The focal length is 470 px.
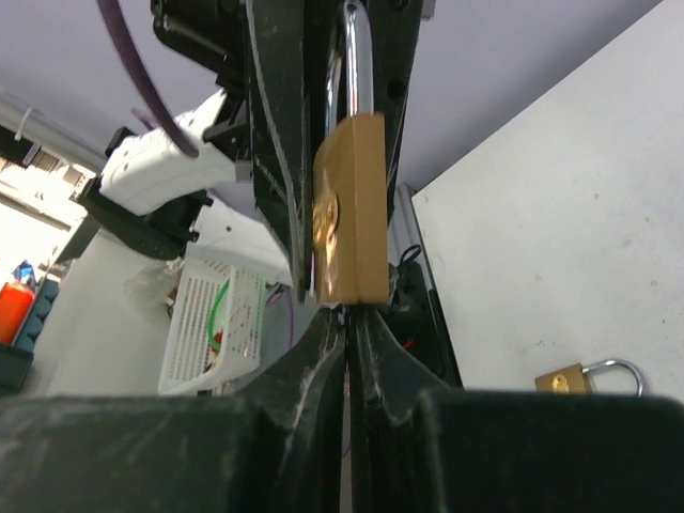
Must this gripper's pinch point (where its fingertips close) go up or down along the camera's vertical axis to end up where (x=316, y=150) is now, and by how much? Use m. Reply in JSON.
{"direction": "up", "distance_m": 0.058}

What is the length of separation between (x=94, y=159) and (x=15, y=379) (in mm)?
1831

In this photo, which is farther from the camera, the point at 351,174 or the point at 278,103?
the point at 278,103

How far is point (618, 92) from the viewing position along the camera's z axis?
59.2cm

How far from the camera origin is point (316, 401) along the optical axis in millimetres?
73

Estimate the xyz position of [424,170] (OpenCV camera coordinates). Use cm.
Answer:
(15.0, -15.5, 83.5)

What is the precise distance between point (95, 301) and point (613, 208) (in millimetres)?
2673

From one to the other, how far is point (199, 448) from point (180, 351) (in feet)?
3.530

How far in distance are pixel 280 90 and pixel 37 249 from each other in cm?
314.1

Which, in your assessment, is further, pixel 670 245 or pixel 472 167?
pixel 472 167

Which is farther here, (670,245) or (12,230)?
(12,230)

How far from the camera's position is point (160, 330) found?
2.729 meters

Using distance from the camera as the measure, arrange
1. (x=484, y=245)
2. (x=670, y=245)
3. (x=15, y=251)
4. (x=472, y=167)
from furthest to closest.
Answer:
(x=15, y=251), (x=472, y=167), (x=484, y=245), (x=670, y=245)

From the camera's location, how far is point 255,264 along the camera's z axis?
54.8cm

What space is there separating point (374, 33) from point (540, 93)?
66.4cm

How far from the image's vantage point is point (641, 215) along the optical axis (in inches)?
19.49

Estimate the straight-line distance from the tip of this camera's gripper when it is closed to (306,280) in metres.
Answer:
0.024

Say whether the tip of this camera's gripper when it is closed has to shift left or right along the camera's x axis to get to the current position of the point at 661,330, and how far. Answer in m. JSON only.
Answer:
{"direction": "right", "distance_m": 0.304}

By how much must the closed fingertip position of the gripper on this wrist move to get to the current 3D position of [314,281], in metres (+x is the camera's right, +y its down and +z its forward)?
(-0.011, -0.009, 0.010)

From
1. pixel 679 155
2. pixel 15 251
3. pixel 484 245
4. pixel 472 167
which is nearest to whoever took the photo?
pixel 679 155

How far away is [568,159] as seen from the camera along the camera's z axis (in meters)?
0.605

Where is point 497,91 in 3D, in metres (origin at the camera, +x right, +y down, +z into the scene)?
(0.248, -0.263, 0.728)

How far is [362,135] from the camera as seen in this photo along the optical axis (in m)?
0.124

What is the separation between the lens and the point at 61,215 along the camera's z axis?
9.348 feet

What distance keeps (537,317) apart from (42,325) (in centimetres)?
253.1

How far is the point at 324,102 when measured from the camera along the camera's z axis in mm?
174

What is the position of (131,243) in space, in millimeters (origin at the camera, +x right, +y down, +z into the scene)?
(-223, -14, 499)
